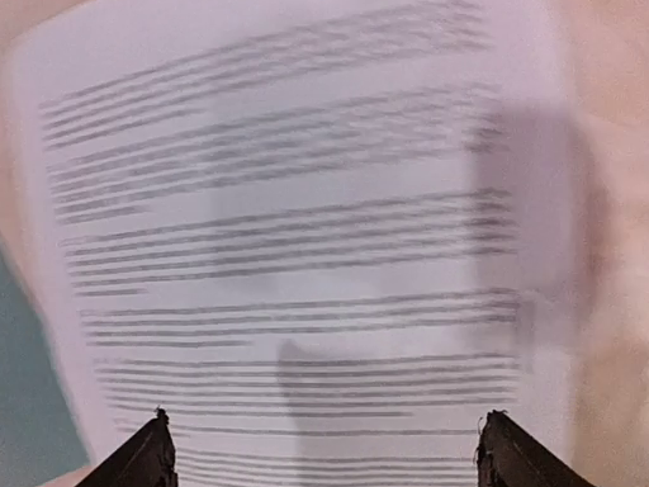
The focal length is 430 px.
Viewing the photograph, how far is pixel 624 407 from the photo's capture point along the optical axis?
130 mm

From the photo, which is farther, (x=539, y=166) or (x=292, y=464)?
(x=292, y=464)

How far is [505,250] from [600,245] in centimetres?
3.4

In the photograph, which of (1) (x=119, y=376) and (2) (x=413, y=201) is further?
(1) (x=119, y=376)

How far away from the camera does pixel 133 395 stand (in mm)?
171

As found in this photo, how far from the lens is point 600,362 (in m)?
0.128

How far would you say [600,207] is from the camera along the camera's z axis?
0.119 metres

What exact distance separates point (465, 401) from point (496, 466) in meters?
0.062

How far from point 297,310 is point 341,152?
0.179ft

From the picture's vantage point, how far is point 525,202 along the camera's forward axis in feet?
0.406

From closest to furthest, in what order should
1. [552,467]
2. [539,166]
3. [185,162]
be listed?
1. [552,467]
2. [539,166]
3. [185,162]

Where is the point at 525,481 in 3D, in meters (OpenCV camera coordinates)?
(0.037, 0.045, 0.067)

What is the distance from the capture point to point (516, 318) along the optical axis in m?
0.132

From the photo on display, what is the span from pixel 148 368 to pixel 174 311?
0.105 feet

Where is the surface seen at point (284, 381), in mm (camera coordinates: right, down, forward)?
(-14, 50, 153)

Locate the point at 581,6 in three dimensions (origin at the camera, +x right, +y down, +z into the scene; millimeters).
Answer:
(83, -75, 107)

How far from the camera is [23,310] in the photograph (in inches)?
7.00

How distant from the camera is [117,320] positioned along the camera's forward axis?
0.164m

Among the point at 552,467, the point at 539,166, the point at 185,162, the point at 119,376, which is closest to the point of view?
the point at 552,467

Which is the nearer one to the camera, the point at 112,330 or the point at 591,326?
the point at 591,326

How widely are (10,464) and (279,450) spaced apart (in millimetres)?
217

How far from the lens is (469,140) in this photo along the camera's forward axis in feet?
0.406

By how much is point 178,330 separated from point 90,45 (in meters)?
0.119
